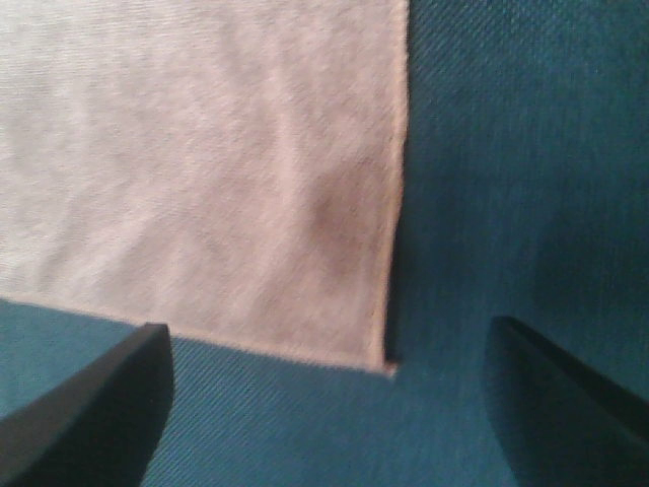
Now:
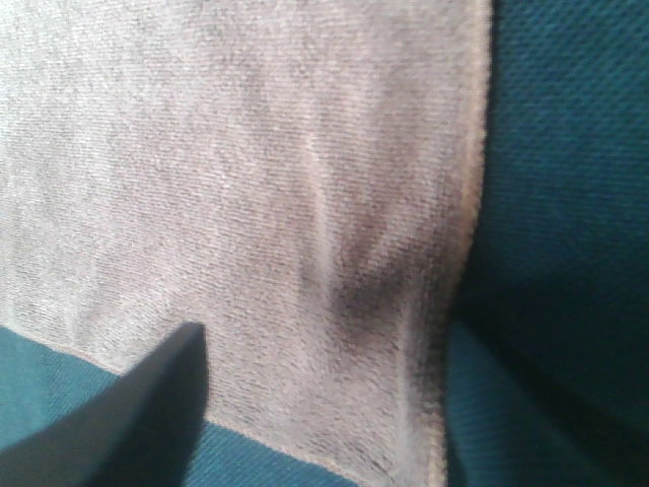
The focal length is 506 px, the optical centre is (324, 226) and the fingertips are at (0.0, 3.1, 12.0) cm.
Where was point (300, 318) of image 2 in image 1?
[261, 227]
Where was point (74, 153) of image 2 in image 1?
[52, 105]
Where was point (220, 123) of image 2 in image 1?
[196, 66]
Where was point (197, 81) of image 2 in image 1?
[176, 32]
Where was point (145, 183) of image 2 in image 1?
[122, 125]
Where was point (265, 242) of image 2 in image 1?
[232, 165]
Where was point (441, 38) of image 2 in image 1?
out of view
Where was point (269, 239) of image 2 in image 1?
[236, 162]
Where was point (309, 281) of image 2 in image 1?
[271, 192]
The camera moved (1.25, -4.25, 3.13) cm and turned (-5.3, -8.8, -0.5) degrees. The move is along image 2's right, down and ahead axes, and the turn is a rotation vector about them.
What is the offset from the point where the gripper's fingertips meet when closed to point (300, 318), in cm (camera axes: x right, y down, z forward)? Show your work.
In image 1: (261, 227)
Lens distortion: small
With the camera's turn undone = (261, 227) rotated by (5.3, 8.8, 0.5) degrees = (339, 180)
Parallax in y = 180 - 318 = -138 px
Pixels from centre = 180 - 226 = -46 px
Depth = (focal length * move down - pixels from centre * move ahead) / parallax = (506 * (-4.25) - (-46) * 3.13) / (-138) = (-2150.5 - (-143.98)) / (-138) = -2006.52 / (-138) = 14.5 cm
Right of the camera = (x - centre x) * depth / focal length = (300 - 324) * 14.5 / 506 = -0.7 cm
Down from the camera = (y - centre y) * depth / focal length = (318 - 226) * 14.5 / 506 = 2.6 cm
Offset = (right, down, depth) - fingertips = (-0.7, 2.6, 14.5) - (0.0, 3.1, 12.0) = (-0.7, -0.5, 2.5) cm
If I closed now, would that point be between the fingertips? no
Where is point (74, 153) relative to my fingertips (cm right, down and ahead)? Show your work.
In image 1: (52, 105)
Lens distortion: small
With the camera's turn undone = (52, 105) rotated by (5.3, 8.8, 0.5) degrees = (141, 62)
Parallax in y = 62 - 153 = -91 px
Pixels from centre = 62 - 226 = -164 px
Depth = (focal length * move down - pixels from centre * move ahead) / parallax = (506 * (-4.25) - (-164) * 3.13) / (-91) = (-2150.5 - (-513.32)) / (-91) = -1637.18 / (-91) = 18.0 cm
Right of the camera = (x - centre x) * depth / focal length = (74 - 324) * 18.0 / 506 = -8.9 cm
Down from the camera = (y - centre y) * depth / focal length = (153 - 226) * 18.0 / 506 = -2.6 cm
Offset = (right, down, depth) - fingertips = (-8.9, -2.6, 18.0) - (0.0, 3.1, 12.0) = (-8.9, -5.7, 6.0) cm
If I closed now, would that point be between the fingertips? no
